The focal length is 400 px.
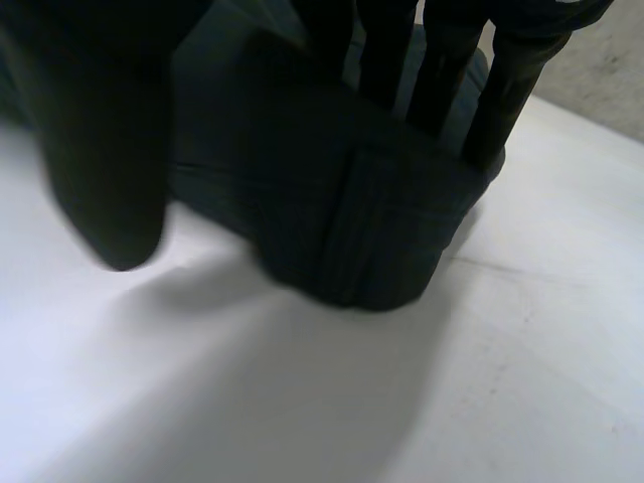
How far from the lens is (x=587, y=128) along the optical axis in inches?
20.28

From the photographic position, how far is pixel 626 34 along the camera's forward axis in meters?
0.509

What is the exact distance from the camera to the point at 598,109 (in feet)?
1.823

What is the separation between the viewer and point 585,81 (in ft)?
1.815

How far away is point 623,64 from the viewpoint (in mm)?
522

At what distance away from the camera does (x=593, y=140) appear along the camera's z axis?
19.04 inches

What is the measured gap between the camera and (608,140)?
497mm

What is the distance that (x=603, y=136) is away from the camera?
19.85 inches

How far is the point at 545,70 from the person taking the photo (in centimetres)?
57.6
